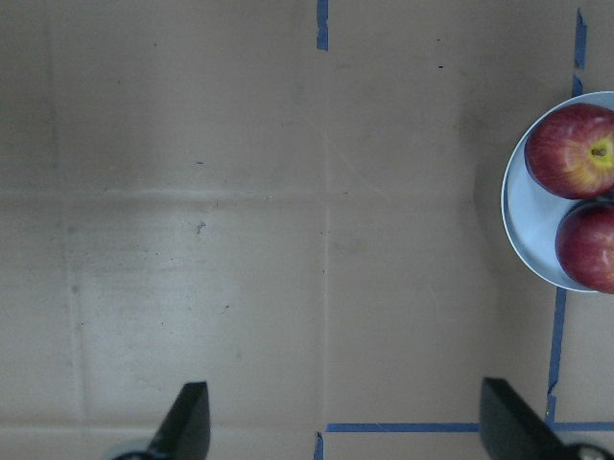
Coming at the apple at (570, 144) from the side nearest the gripper: is that from the right or left in the image?
Answer: left
If you stood in front of the camera looking at it, would the plate at (533, 211) be on your right?
Answer: no
